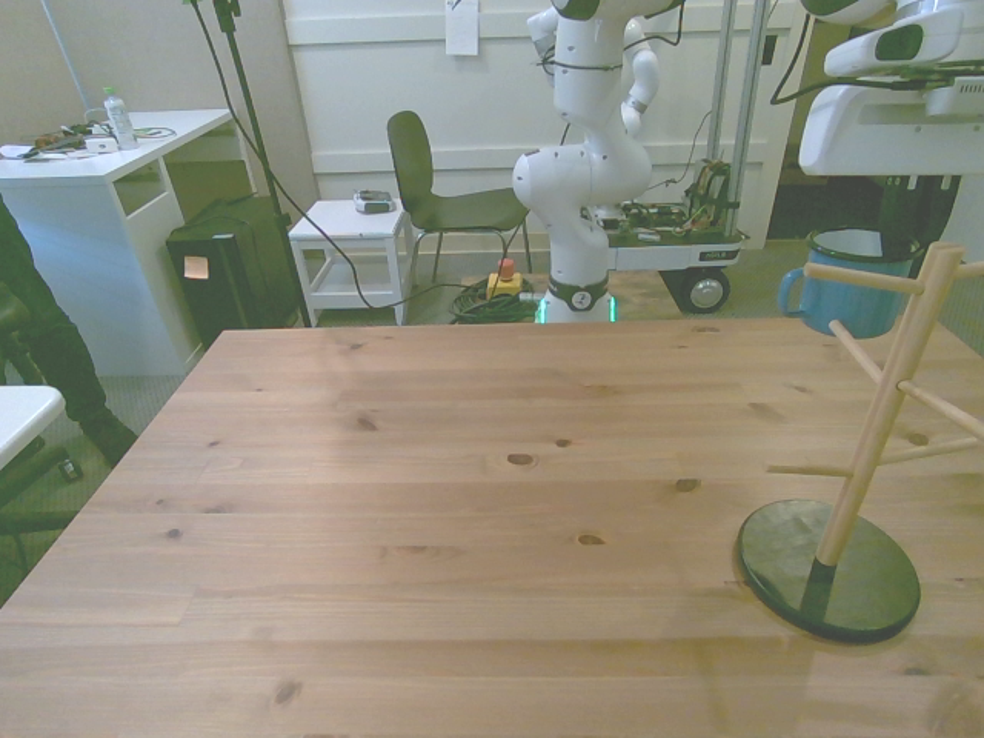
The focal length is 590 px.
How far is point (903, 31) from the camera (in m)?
0.444
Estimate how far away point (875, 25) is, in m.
0.543
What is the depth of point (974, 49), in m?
0.436
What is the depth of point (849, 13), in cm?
51.5
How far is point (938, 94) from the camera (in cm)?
46.8
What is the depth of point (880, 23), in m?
0.538
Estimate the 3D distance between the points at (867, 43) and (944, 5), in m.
0.055
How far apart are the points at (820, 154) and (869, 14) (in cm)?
15.0
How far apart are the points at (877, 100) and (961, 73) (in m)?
0.055
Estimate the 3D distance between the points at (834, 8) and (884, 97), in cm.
10.6
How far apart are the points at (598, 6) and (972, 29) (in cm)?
49.1
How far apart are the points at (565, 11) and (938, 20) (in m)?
0.498
